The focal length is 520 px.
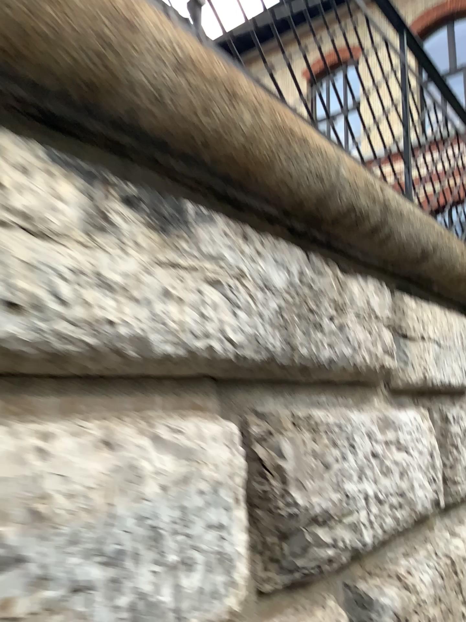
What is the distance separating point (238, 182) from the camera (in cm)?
113

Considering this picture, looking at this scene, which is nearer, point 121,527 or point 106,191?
point 121,527

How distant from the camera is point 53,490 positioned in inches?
26.1

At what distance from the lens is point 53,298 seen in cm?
71

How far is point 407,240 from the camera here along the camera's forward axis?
64.8 inches

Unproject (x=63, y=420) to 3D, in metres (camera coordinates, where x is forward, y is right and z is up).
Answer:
(0.75, -0.25, -0.17)

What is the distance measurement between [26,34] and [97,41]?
0.31ft

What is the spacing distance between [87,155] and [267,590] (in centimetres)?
93

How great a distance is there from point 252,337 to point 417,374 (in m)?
0.92

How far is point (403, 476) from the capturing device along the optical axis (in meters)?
1.51

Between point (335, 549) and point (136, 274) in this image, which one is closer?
point (136, 274)

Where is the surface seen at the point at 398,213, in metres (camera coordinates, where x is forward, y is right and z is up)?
(1.53, 0.49, 0.27)

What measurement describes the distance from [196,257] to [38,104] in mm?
357

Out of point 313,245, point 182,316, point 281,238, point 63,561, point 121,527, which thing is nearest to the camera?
point 63,561

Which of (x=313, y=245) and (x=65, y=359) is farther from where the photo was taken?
(x=313, y=245)

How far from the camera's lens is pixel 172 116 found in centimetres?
87

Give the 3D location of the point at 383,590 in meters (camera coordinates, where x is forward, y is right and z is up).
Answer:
(1.31, 0.39, -0.73)

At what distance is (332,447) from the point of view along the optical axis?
126 centimetres

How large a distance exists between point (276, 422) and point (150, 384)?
1.18 ft

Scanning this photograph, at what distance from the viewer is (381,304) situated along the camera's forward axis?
161 centimetres

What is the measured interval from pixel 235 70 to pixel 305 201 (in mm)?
366

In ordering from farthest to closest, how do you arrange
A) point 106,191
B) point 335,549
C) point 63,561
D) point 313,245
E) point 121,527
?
point 313,245 > point 335,549 > point 106,191 > point 121,527 > point 63,561

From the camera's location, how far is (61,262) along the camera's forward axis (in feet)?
2.37
